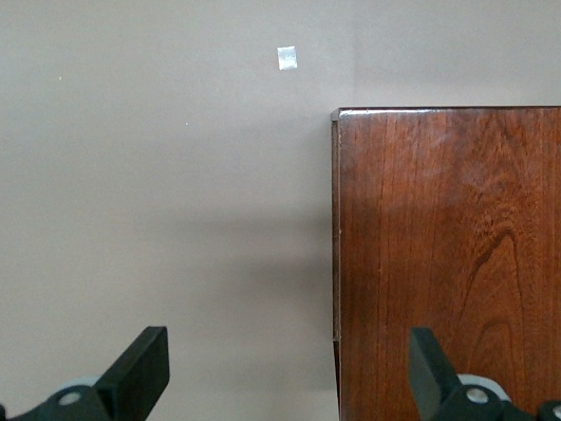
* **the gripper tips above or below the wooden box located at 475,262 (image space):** Below.
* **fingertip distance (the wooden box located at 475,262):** 11 inches.
